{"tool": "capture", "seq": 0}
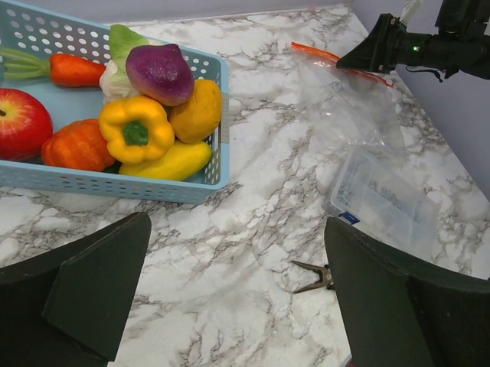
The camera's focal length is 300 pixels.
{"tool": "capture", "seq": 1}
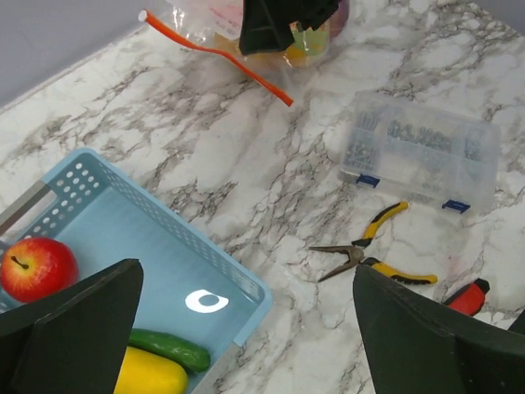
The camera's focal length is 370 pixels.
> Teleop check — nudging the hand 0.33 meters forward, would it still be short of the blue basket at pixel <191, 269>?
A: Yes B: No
B: No
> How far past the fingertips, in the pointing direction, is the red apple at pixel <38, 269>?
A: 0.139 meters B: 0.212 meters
A: 0.139 meters
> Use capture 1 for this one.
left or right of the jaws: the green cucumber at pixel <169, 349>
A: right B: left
B: left
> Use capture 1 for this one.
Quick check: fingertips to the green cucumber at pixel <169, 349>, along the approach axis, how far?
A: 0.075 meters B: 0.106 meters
A: 0.075 meters
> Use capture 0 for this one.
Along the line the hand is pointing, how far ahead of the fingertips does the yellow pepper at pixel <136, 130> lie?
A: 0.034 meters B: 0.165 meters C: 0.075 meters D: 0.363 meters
B: 0.165 meters
